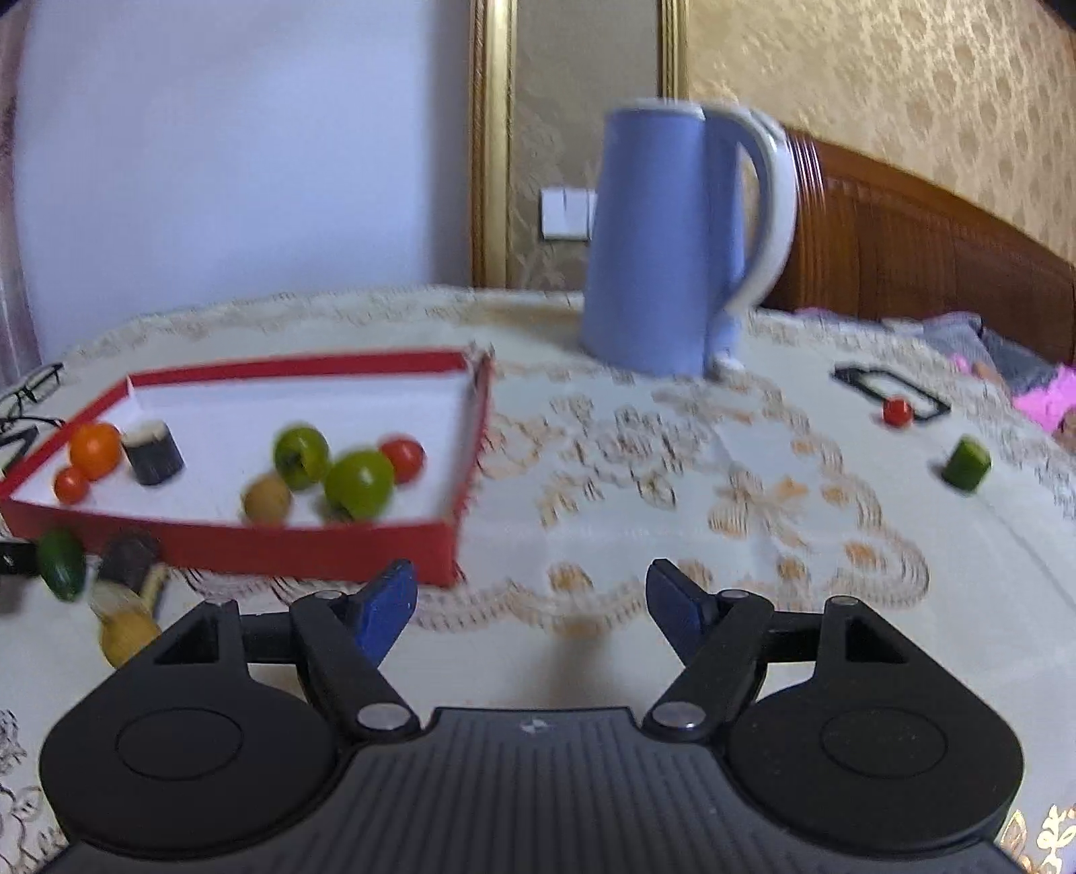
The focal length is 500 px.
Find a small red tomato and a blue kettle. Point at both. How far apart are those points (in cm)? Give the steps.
Small red tomato: at (405, 453), depth ≈ 25.0 cm
Blue kettle: at (670, 286), depth ≈ 37.0 cm
Difference across the image ≈ 21.6 cm
Depth difference = 37.0 − 25.0 = 12.0 cm
Total distance = √(difference across the image² + depth difference²) = √(21.6² + 12.0²) = 24.7 cm
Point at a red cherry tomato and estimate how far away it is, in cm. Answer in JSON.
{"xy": [898, 414], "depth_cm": 32.4}
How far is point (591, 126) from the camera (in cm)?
77.4
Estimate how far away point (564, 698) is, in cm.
15.4
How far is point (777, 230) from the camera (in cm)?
30.2
